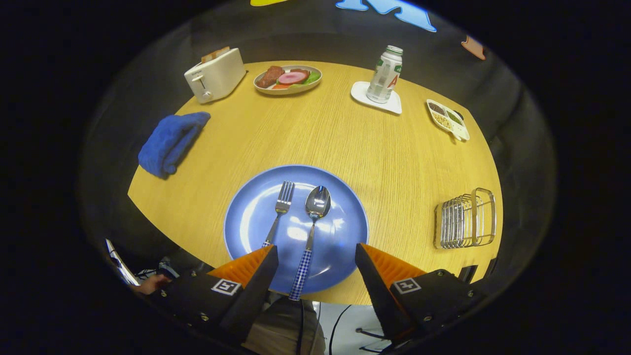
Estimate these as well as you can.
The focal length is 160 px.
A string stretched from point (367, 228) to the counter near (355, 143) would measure 19 centimetres.
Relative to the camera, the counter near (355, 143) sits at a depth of 30 centimetres.
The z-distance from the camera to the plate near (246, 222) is 22 centimetres.
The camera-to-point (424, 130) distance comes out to 33 centimetres.
